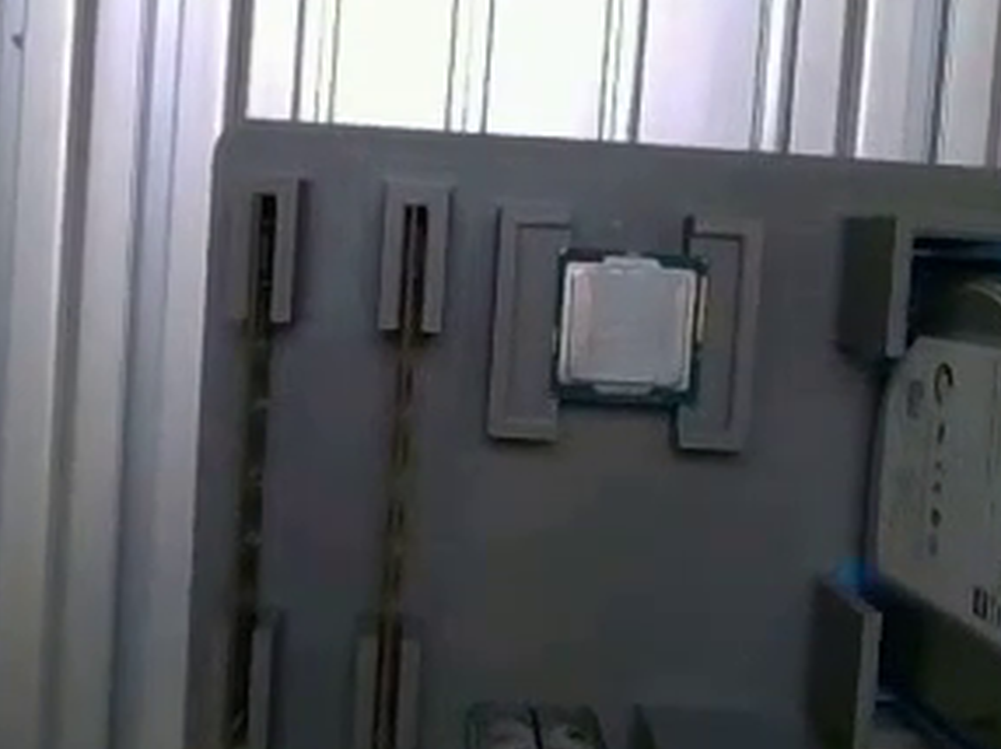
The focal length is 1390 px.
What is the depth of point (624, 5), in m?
0.352
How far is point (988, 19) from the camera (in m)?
0.352
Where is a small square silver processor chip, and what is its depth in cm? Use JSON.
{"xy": [628, 302], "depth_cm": 33.7}
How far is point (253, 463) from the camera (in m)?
0.348
